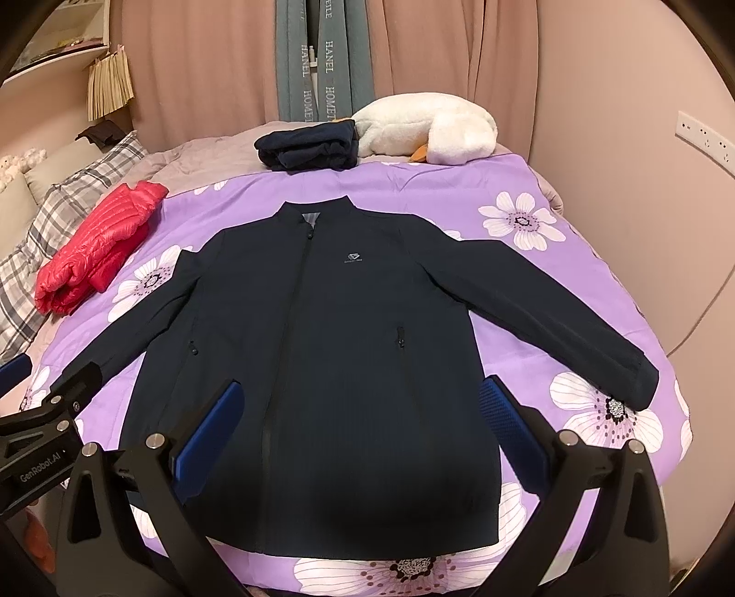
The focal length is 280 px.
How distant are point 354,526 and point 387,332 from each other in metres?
0.26

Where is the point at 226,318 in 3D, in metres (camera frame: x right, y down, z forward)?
(-0.225, 0.031, 0.426)

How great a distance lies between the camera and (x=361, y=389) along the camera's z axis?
1.079 feet

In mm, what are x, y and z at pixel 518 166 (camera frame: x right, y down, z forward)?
(483, -414, 714)

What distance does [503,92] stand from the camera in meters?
1.03

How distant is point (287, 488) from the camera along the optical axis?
0.24 meters

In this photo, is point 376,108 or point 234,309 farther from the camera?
point 376,108

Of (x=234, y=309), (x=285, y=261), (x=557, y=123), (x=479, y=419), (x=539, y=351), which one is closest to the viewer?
(x=479, y=419)

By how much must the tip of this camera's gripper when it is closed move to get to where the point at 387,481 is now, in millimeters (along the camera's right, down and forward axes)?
(23, 149, 115)

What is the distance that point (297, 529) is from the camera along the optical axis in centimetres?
20.8

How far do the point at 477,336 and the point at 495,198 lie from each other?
49.6 centimetres

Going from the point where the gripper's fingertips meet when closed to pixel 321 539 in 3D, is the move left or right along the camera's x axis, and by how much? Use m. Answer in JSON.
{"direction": "left", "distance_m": 0.042}

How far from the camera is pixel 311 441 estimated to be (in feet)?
0.92

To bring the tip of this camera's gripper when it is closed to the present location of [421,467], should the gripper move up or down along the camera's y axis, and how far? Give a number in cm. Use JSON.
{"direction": "down", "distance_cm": 13.8}

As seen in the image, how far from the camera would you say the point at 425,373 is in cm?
34.0

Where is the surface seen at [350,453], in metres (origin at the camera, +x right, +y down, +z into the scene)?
(-0.014, 0.164, 0.270)

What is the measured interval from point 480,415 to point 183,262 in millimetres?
627

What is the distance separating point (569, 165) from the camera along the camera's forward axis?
38.04 inches

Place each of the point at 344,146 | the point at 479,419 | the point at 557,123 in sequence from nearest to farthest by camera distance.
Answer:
the point at 479,419, the point at 344,146, the point at 557,123

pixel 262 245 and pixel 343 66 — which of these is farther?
pixel 343 66

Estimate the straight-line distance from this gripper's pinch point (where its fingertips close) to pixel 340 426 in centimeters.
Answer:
19.8

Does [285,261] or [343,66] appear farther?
[343,66]

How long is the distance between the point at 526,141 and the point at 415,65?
0.74 metres

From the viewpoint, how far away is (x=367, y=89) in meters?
1.11

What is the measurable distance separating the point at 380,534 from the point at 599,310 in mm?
503

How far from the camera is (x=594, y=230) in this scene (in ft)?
2.96

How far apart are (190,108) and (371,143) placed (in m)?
1.15
